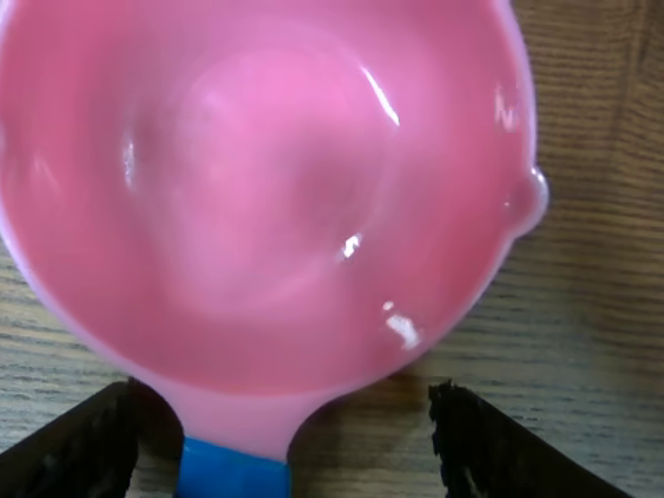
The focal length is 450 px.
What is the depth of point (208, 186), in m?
0.088
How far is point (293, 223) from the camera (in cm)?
9.0
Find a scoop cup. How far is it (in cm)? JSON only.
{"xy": [255, 195], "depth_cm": 8.9}
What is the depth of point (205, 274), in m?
0.087
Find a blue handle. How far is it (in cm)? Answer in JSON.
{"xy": [233, 468], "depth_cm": 7.2}
